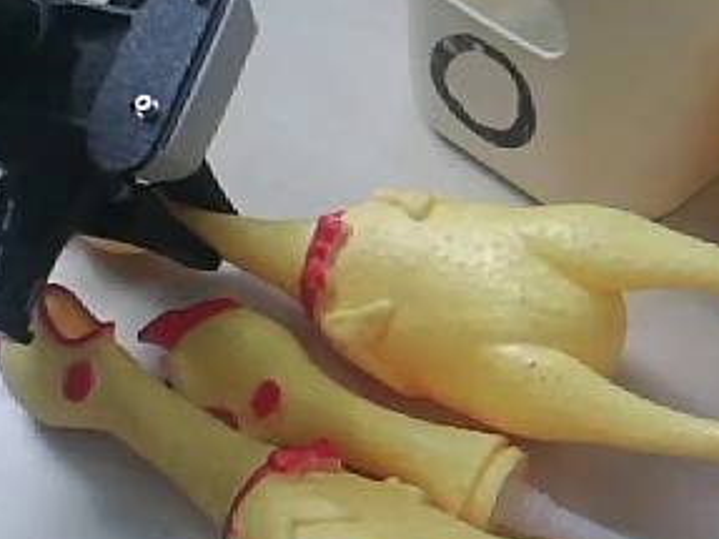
how far away is the spot at [154, 189] from the camera in this shot
A: 74.0 centimeters
B: 47.7 centimeters
B
Depth reading at the spot at [687, 211]?
A: 57.1 centimeters
B: 103.5 centimeters
A
Tell which is farther away: the spot at [88, 387] or the spot at [562, 179].
A: the spot at [88, 387]
B: the spot at [562, 179]
B
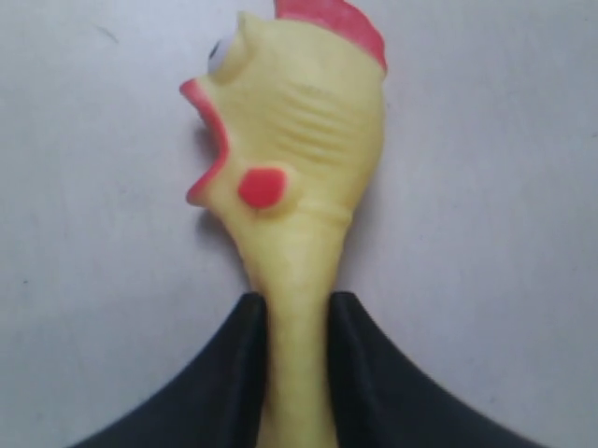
how far away is the spot at [487, 165] from the camera in this shot
A: 23.9 centimeters
B: 15.0 centimeters
B
Depth reading at the spot at [124, 184]?
A: 13.6 centimeters
B: 7.3 centimeters
A
Tell which is farther away: the spot at [483, 164] or the spot at [26, 379].
A: the spot at [26, 379]
B: the spot at [483, 164]
B
